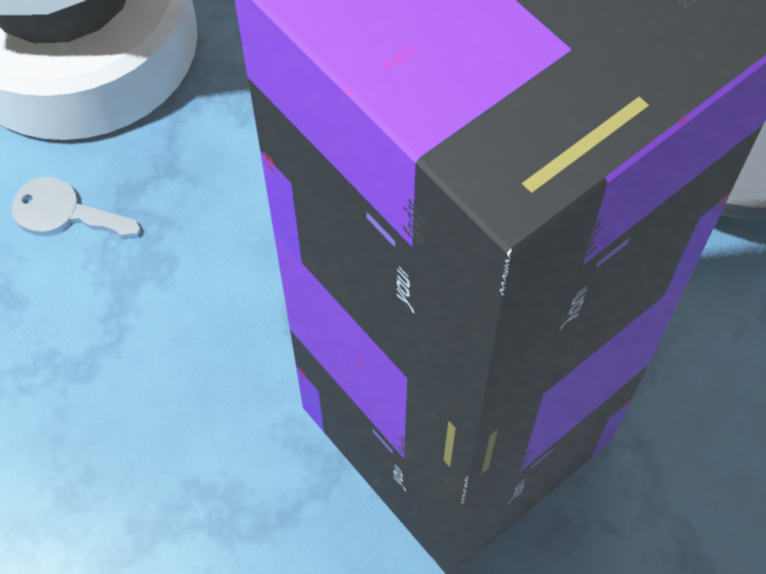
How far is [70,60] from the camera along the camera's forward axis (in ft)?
1.377

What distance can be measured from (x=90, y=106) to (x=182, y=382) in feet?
0.346

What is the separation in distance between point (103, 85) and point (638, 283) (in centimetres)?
23.2

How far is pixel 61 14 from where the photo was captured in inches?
16.19

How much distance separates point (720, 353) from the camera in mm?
406

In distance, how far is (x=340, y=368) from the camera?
0.322m

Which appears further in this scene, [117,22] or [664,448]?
[117,22]

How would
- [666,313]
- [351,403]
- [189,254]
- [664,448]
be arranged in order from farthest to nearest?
[189,254], [664,448], [351,403], [666,313]

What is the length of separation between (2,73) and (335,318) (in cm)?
19.0

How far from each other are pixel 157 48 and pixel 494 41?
0.245 m

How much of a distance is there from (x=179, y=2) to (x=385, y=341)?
21.2 cm

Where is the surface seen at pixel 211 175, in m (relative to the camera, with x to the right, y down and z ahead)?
(-0.062, -0.041, 0.439)

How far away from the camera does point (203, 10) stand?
47.5cm

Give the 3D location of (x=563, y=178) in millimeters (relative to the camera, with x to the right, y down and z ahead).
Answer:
(29, -17, 194)

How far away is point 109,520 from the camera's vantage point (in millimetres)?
380

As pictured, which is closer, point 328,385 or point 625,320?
point 625,320

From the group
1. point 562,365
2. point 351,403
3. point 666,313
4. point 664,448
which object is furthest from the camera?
point 664,448

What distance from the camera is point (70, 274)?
42.1cm

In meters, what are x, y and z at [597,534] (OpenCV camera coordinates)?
(0.067, 0.077, 0.378)

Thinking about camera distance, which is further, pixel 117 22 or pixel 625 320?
pixel 117 22

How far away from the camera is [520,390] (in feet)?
0.843

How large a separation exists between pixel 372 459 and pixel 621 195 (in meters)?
0.172

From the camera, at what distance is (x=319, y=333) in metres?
0.318
